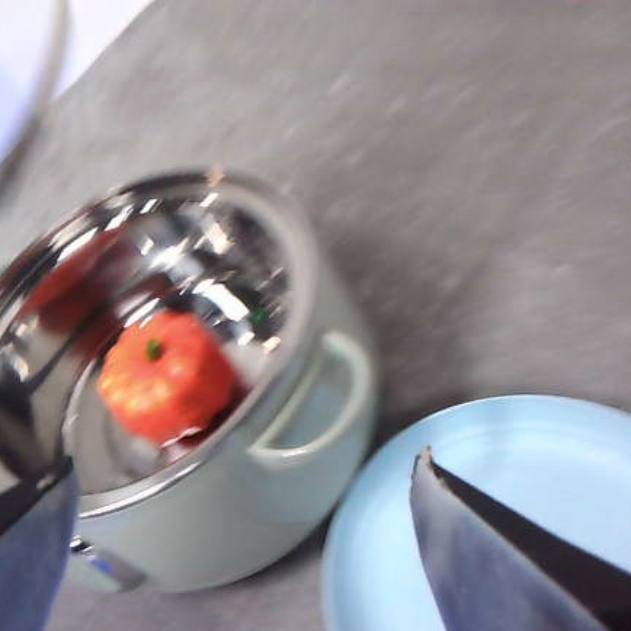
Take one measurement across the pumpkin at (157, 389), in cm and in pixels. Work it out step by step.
Actual size ≈ 7.7 cm
Opposite edges: (117, 424), (216, 338)
Size in the image = √((216 − 117)² + (424 − 338)²) = 131 px
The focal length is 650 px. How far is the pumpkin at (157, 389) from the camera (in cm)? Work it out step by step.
Depth = focal length × actual size / size in the image = 650 × 7.7 / 131 = 38.2 cm
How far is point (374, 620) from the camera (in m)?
0.347
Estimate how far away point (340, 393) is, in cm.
32.1
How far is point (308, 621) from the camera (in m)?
0.366
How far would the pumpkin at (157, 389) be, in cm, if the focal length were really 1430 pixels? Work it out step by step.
Depth = focal length × actual size / size in the image = 1430 × 7.7 / 131 = 84.1 cm
